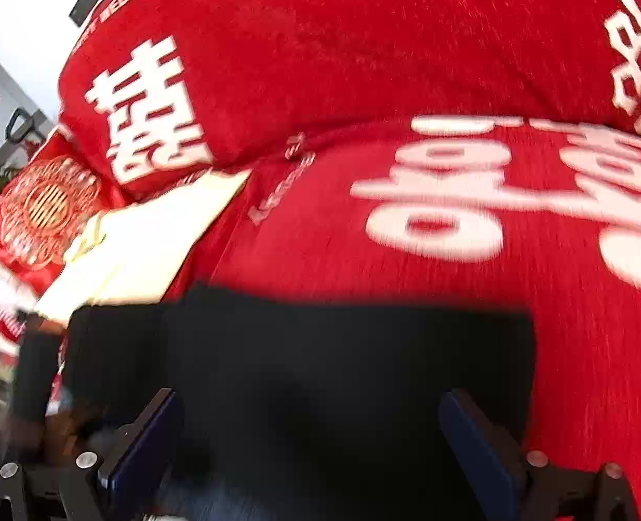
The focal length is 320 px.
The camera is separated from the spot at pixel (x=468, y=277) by twenty centimetres.
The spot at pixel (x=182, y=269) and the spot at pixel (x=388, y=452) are thirty-five centimetres apart.
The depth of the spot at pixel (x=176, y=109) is fifty-three centimetres.
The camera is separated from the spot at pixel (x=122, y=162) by sixty-five centimetres.
